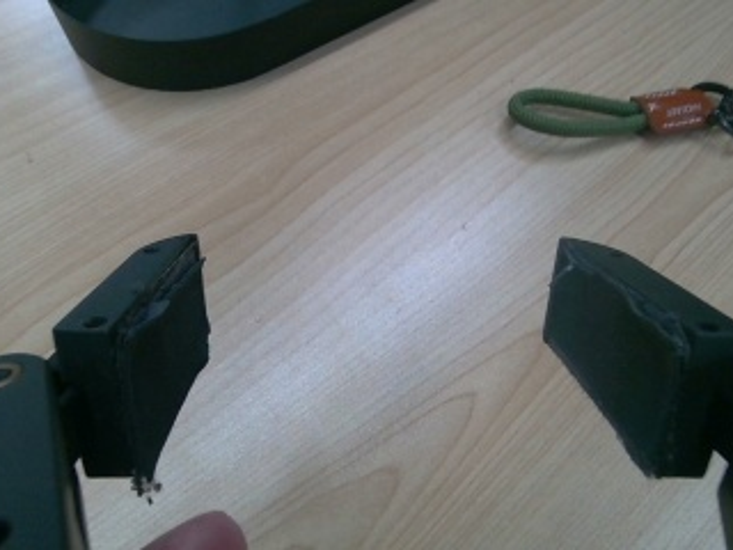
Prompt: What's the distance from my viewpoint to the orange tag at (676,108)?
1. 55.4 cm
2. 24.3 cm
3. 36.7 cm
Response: 2

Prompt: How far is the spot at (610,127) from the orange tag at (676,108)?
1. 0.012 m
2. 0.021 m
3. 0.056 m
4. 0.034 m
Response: 4

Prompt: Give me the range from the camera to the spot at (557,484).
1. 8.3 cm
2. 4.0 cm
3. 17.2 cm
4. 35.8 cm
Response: 3

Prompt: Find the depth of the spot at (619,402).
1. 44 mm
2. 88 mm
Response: 2

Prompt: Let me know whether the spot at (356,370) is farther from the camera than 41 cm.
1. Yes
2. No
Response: 2

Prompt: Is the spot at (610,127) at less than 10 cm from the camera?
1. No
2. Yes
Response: 1

